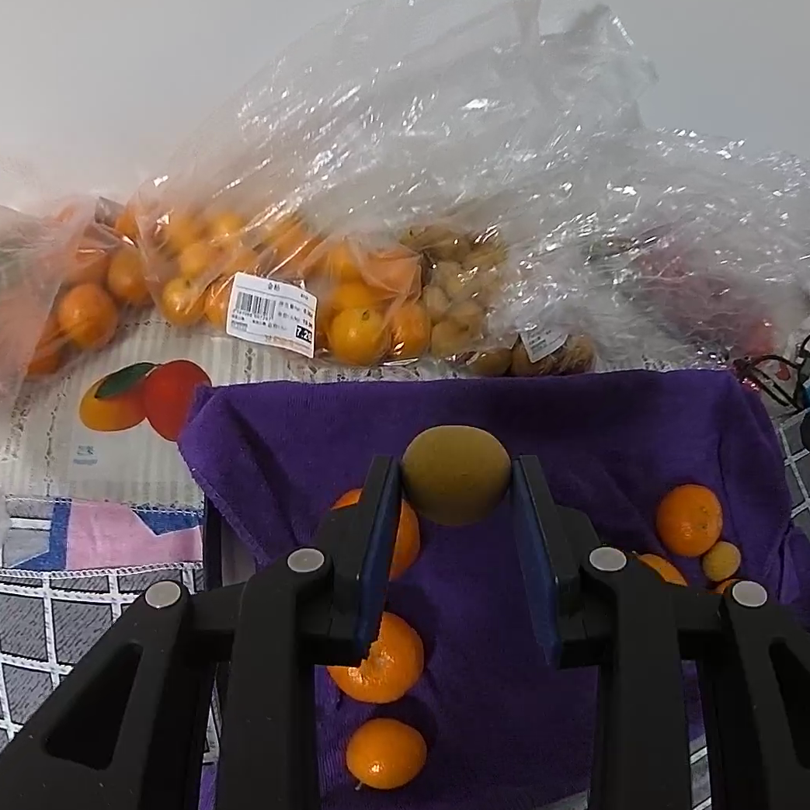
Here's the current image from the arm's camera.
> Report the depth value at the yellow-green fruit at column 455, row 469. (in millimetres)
About 110mm from the camera.
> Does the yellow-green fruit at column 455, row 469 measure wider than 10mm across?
Yep
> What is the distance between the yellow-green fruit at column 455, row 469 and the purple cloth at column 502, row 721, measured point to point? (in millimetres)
~157mm
